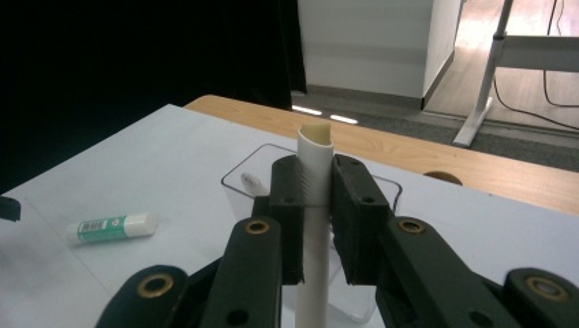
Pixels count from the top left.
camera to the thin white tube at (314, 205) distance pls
Roughly 10.1 cm.
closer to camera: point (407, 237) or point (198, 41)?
Point (407, 237).
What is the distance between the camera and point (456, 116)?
Roughly 153.2 cm.
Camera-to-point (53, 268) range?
Roughly 32.5 cm.
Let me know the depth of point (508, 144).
Roughly 131.0 cm.
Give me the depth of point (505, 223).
Roughly 28.1 cm.
